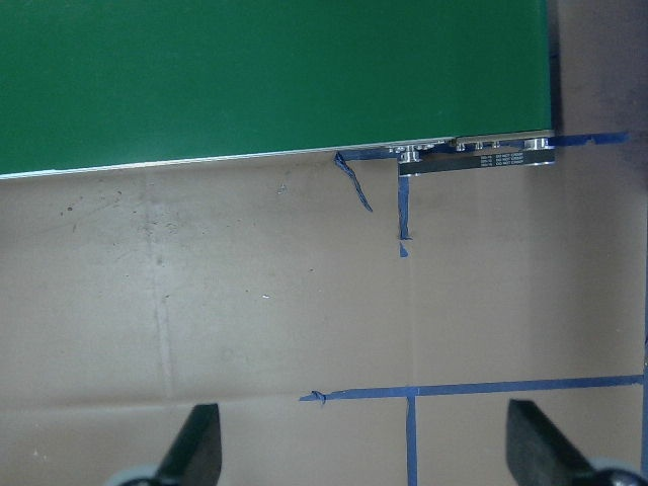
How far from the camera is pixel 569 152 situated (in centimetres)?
44.8

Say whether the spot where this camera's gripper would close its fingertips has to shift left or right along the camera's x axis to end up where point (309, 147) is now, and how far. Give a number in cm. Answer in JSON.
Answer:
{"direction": "left", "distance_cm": 2.5}

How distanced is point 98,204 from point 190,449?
0.406 meters

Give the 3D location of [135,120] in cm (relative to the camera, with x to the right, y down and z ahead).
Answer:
(-15.6, -10.0, 38.4)

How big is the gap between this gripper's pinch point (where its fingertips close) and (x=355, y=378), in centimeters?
32.8

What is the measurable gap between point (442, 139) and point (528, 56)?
0.304 feet

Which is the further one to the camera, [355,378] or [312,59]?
[355,378]

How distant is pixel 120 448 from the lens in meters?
0.493

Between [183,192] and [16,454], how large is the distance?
336 millimetres

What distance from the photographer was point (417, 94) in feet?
1.234

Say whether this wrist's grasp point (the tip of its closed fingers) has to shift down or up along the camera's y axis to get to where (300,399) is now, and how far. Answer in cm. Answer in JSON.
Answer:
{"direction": "down", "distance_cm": 10.3}

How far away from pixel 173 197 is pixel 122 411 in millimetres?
230

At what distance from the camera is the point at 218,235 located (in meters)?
0.466

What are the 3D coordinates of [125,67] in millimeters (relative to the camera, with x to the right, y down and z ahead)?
(-163, -143, 381)

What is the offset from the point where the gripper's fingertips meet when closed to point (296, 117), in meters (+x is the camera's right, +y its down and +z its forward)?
(-0.036, -0.159, 0.220)

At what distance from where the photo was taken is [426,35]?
372mm

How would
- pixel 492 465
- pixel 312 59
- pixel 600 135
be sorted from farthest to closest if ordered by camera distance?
1. pixel 492 465
2. pixel 600 135
3. pixel 312 59

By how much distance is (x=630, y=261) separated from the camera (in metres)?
0.458

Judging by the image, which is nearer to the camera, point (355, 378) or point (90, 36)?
point (90, 36)

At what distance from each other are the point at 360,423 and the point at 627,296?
0.963 feet

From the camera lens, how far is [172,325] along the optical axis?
477mm

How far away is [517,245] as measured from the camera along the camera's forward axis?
0.459m

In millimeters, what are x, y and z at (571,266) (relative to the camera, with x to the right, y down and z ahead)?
(240, 23, 460)

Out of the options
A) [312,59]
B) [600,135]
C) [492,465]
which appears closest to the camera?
[312,59]

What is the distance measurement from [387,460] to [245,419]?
0.500 ft

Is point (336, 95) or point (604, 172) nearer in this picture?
point (336, 95)

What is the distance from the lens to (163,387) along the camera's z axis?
48.5cm
